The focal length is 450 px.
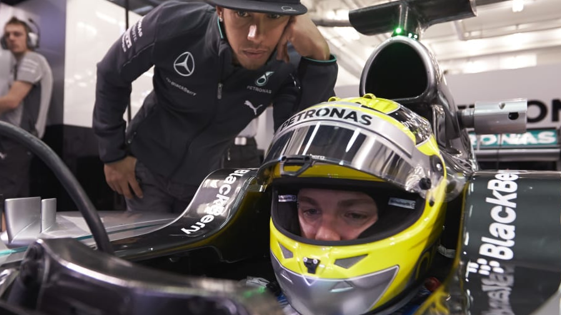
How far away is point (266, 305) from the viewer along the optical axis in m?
0.37

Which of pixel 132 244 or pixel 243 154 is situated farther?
pixel 243 154

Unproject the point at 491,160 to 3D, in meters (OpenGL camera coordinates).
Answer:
(1.41, -0.03, -3.22)

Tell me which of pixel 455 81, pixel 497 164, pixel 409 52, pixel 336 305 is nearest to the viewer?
pixel 336 305

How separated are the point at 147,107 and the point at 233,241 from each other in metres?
0.85

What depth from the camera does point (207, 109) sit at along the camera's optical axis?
61.6 inches

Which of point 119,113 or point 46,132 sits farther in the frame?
point 46,132

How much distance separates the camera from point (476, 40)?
7746mm

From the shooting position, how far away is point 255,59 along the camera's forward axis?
1402 mm

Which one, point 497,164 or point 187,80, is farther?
point 497,164

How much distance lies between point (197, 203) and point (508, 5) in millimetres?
6524

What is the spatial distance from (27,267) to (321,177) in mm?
544

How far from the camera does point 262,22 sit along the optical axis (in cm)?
128

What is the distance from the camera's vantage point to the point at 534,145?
3061 millimetres

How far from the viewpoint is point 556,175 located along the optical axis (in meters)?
0.91

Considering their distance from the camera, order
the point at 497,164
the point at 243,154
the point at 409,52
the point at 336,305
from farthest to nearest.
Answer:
the point at 243,154 → the point at 497,164 → the point at 409,52 → the point at 336,305

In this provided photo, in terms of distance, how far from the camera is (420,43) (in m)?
1.29

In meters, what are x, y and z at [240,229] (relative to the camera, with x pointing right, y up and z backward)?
(-0.10, -0.18, -1.08)

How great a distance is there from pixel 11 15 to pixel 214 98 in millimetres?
2875

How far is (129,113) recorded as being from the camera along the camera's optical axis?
1.74 metres

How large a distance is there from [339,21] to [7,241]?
278 cm

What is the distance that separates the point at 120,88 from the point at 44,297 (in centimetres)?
124

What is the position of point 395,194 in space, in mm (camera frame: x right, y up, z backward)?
(223, -75, -916)
